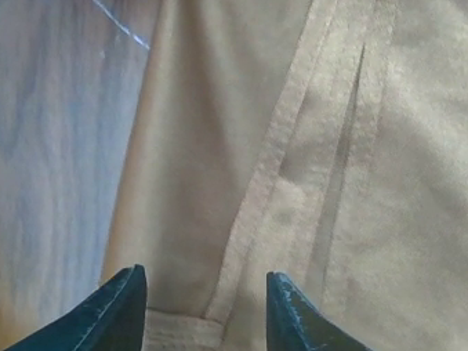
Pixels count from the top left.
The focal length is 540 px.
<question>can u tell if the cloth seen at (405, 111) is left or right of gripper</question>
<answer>right</answer>
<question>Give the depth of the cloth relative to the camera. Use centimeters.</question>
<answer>18.0</answer>
